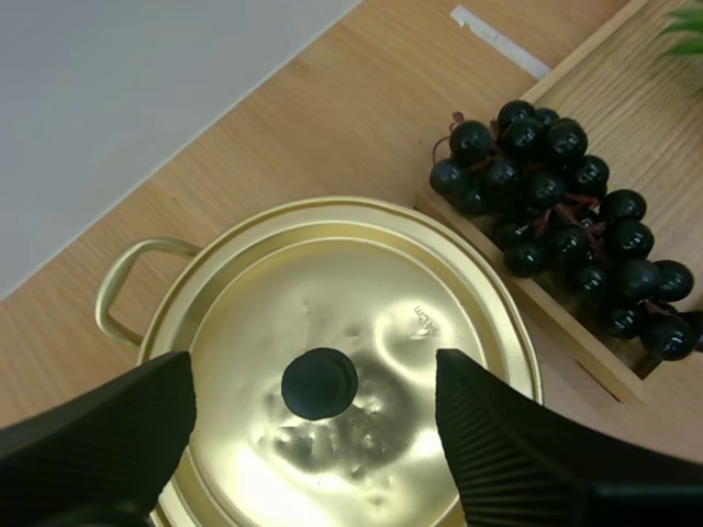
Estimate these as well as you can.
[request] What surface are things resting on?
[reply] They are on a light brown wood-grain surface.
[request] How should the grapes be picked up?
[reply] Gently, without squeezing
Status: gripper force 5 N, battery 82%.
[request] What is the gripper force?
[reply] 5 N
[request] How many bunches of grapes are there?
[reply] One bunch
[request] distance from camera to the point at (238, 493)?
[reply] 0.172 meters
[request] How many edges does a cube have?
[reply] Twelve edges
